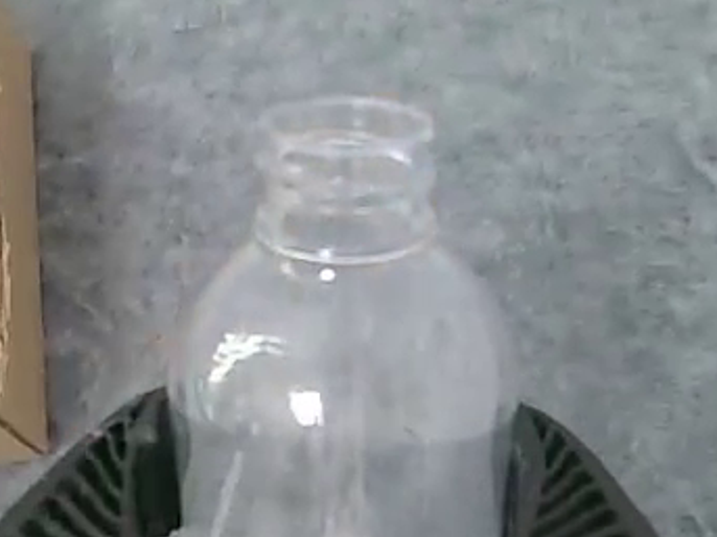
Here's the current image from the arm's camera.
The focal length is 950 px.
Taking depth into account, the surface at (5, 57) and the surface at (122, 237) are 2.7 in apart.
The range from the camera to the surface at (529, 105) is 12.8 in.
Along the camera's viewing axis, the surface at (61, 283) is 11.9 in out.
